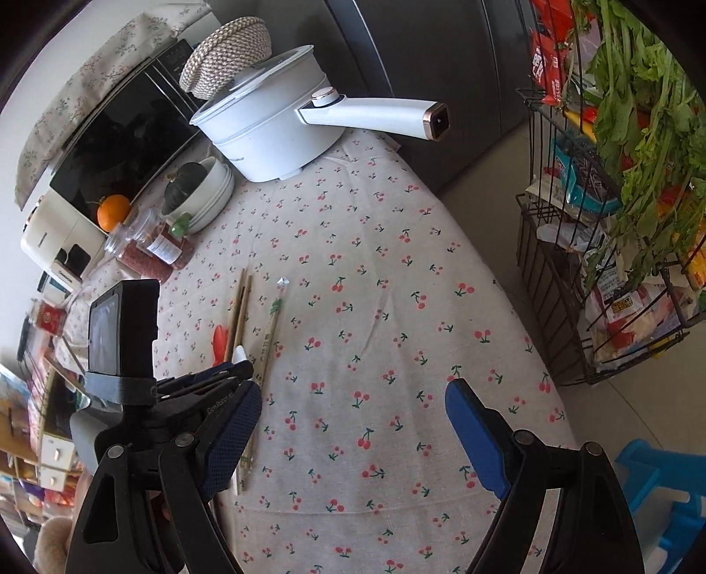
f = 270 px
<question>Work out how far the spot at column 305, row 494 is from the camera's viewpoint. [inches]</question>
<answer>7.8 inches</answer>
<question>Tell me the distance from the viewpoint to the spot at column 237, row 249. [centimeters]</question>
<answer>37.6 centimeters</answer>
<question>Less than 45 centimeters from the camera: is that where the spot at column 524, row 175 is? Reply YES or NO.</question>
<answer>NO</answer>
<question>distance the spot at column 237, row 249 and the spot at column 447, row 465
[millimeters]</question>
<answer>382 millimeters</answer>
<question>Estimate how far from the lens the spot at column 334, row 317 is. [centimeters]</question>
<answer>26.6 centimeters</answer>
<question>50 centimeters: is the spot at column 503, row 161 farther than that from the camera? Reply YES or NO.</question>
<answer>YES</answer>
